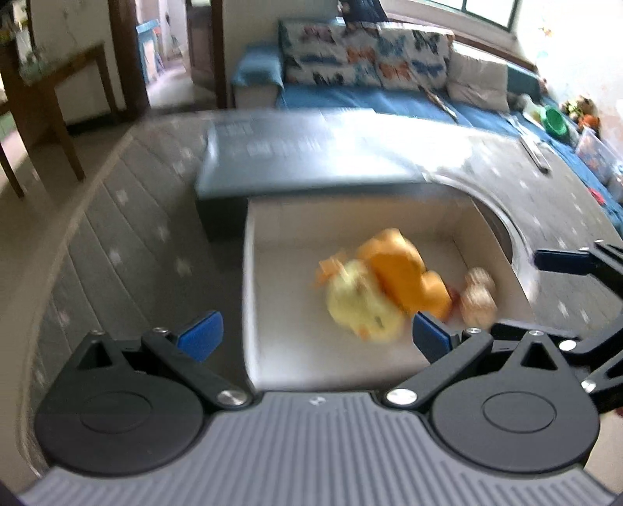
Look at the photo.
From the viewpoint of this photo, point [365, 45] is five feet away.
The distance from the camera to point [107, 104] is six feet.
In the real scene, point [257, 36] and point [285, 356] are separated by seven feet, point to point.
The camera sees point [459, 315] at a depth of one foot.
